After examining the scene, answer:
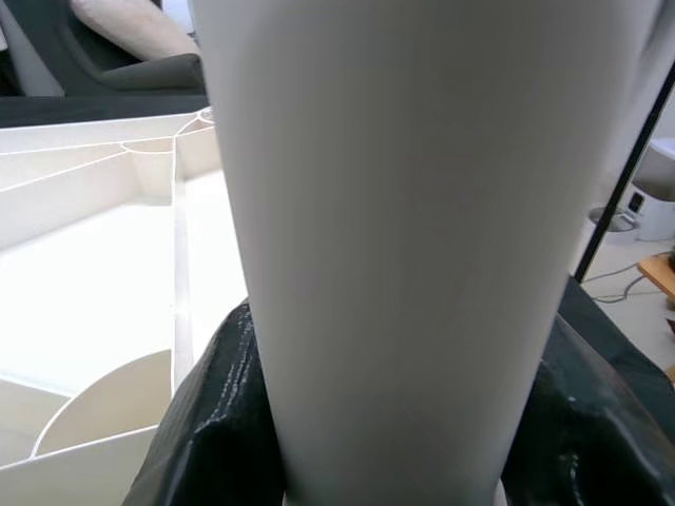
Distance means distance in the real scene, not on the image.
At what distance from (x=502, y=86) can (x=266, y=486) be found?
6.1 cm

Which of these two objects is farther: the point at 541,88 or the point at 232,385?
the point at 232,385

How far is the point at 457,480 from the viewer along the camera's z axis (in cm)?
5.8

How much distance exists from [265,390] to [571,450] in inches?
1.67

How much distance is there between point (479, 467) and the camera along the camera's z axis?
5.8cm

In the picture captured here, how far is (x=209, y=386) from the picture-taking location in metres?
0.061

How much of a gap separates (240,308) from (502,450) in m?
0.047

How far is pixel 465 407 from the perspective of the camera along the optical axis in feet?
0.175

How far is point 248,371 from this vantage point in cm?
6.3

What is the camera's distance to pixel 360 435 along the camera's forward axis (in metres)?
0.054

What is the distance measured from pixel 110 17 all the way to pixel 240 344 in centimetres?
114.0

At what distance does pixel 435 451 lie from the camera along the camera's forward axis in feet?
0.182

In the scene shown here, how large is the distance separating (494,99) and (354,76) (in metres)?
0.013

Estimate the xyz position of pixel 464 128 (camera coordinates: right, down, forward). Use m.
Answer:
(0.012, -0.011, 0.041)

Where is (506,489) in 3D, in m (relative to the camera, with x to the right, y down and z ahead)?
(0.025, 0.037, 0.065)

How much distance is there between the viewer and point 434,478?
5.8 cm

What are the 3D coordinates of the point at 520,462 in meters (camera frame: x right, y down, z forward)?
(0.026, 0.031, 0.061)

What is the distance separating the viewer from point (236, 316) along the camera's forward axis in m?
0.073

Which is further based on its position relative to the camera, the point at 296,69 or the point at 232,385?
the point at 232,385
